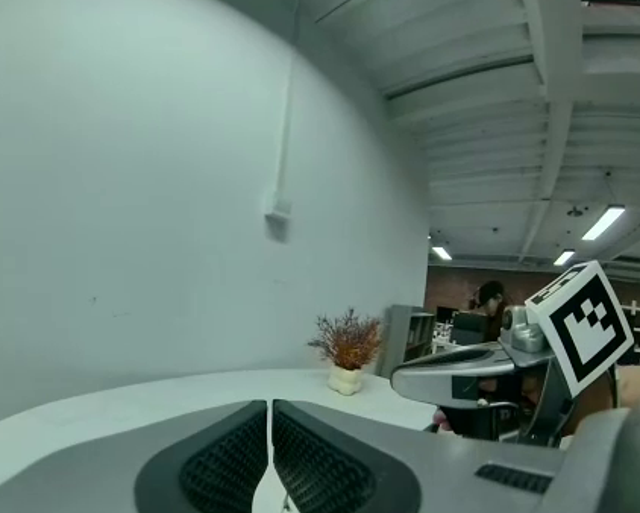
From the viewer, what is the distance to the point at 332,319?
1097 mm

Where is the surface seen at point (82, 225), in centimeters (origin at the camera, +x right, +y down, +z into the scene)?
(-55.4, -9.7, 37.1)

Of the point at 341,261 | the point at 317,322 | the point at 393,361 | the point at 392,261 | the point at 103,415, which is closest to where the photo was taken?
the point at 103,415

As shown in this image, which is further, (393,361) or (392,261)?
(392,261)

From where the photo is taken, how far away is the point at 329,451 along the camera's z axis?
5.7cm

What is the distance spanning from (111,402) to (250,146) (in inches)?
34.69

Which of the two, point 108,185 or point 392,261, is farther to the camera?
point 392,261

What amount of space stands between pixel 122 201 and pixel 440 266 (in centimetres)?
595.5

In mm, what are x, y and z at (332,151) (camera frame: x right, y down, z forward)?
(76, -531, 1143)

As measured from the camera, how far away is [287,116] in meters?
0.913

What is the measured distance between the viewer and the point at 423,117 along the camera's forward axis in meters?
1.739

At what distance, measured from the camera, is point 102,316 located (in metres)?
0.392

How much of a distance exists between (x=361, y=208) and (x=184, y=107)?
999mm

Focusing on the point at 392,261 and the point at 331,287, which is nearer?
the point at 331,287

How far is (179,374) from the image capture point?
20.94 inches

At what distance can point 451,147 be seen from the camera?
2342mm

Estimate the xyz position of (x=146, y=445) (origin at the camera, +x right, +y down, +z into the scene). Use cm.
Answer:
(-5.1, 5.8, 4.3)

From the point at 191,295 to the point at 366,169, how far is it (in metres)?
1.223

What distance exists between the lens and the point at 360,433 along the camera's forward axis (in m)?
0.064

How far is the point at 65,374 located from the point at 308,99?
1393mm

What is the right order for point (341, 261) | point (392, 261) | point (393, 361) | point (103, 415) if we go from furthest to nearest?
point (392, 261) → point (393, 361) → point (341, 261) → point (103, 415)

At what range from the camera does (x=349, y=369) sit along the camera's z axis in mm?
673

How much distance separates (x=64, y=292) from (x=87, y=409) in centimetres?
28.1
